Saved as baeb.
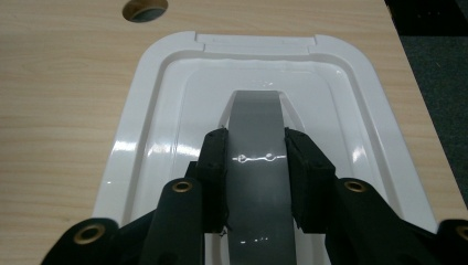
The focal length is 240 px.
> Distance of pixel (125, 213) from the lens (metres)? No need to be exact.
0.15 metres
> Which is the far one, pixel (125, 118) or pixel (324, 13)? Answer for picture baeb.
Pixel (324, 13)
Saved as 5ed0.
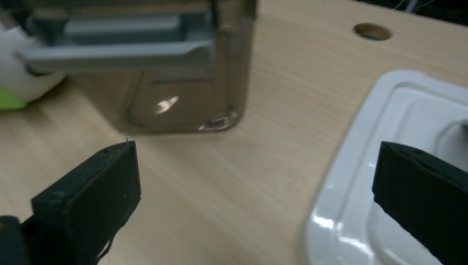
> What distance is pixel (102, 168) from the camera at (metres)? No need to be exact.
0.07 metres
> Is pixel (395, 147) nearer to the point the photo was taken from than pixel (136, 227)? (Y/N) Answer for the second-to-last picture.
N
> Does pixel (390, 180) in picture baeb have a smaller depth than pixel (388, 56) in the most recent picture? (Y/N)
Y
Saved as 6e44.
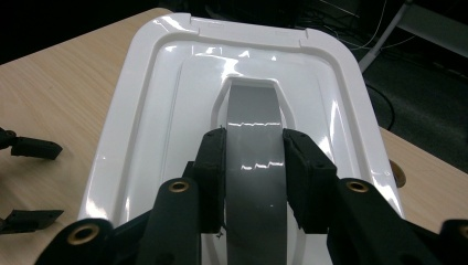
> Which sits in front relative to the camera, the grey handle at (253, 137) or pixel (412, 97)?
The grey handle at (253, 137)
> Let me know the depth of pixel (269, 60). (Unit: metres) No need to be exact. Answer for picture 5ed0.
0.29 metres
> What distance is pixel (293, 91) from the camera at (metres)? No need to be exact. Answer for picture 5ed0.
0.25 metres
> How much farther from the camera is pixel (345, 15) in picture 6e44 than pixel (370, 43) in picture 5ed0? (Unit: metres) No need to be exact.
1.70 metres
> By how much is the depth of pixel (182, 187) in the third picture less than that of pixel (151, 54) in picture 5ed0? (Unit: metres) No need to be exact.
0.04 metres
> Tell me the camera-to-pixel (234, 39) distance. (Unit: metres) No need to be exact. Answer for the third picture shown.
0.18 metres
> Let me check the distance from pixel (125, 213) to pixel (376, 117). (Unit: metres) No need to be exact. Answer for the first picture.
0.18 metres
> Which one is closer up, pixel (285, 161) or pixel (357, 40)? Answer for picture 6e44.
Pixel (285, 161)
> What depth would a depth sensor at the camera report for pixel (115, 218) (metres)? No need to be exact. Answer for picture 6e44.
0.10 metres
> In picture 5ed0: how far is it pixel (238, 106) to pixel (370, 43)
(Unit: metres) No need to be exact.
0.22 metres
